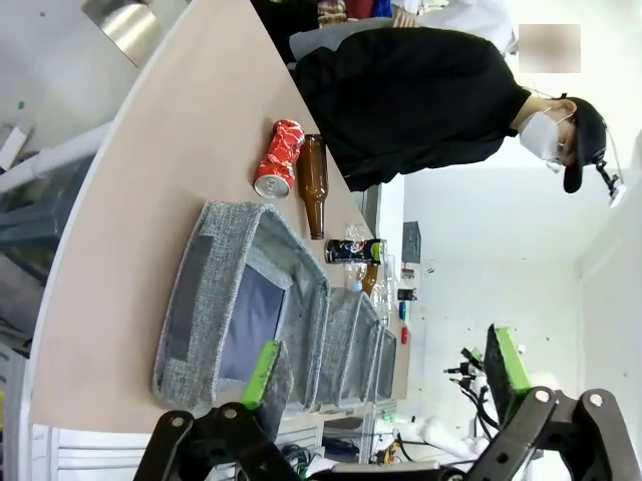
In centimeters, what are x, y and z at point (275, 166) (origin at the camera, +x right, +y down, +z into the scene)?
(-6.6, -11.3, 50.8)

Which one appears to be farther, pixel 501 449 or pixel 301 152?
pixel 301 152

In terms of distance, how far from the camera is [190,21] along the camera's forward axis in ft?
1.177

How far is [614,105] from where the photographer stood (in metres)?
1.902

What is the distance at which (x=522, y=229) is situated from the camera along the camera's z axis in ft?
10.659

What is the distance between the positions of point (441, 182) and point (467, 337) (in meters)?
1.660

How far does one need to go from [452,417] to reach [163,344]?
12.042ft

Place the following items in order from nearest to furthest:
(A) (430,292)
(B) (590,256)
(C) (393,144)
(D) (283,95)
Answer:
(D) (283,95) → (C) (393,144) → (B) (590,256) → (A) (430,292)

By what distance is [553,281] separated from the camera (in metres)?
3.343

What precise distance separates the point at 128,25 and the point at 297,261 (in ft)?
3.696

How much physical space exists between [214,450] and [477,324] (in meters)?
3.924

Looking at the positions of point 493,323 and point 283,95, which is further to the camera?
point 493,323

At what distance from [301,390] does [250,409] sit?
19.00 inches

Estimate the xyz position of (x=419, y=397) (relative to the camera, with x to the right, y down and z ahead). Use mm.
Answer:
(1030, 1585, 3490)

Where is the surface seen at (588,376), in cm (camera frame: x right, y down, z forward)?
(260.5, 127.2, 270.3)

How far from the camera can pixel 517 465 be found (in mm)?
63

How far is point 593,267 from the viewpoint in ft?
9.552

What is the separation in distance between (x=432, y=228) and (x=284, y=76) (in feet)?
10.761

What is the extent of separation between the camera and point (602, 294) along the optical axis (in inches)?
105.23

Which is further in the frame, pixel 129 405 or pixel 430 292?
pixel 430 292

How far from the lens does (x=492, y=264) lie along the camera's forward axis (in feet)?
12.189

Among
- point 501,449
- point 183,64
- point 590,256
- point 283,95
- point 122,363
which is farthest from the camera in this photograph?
point 590,256

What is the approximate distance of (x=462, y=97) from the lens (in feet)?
2.556
